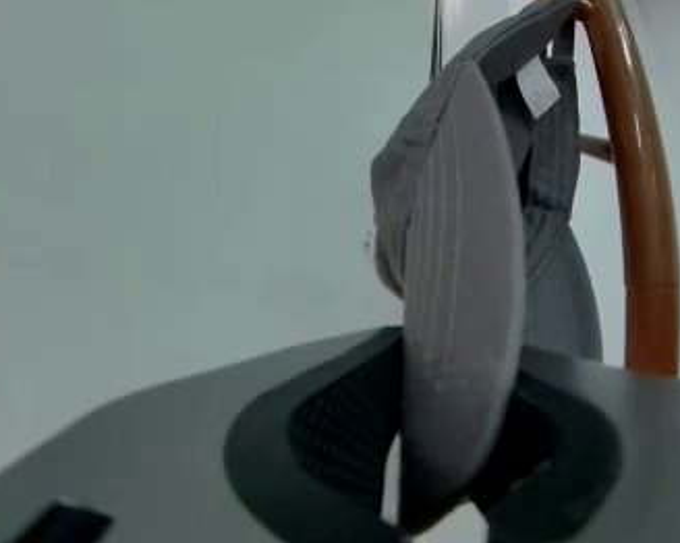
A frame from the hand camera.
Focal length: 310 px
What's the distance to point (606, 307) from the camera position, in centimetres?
Approximately 64.6cm.
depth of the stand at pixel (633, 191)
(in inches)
Looks like 4.6in.
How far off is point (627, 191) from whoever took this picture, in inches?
4.7in.
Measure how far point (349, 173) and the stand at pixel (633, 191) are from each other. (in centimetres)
I get 51.3cm.
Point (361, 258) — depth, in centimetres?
About 61.5cm.
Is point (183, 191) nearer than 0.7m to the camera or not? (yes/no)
Yes
